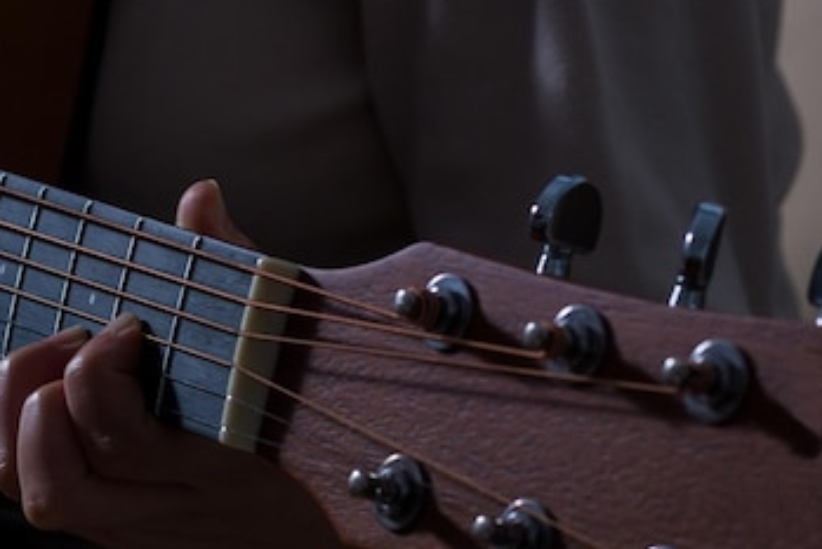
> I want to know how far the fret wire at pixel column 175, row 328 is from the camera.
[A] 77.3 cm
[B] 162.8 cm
A
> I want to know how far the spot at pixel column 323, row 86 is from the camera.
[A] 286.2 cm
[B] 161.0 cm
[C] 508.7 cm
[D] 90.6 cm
D
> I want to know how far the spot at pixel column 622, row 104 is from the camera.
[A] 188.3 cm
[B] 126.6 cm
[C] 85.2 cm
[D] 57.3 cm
C
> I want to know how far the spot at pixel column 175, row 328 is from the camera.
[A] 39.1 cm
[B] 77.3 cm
B
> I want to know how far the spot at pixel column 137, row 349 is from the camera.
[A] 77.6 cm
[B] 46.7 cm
A
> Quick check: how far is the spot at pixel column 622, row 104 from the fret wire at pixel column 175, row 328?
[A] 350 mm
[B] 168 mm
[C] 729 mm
B
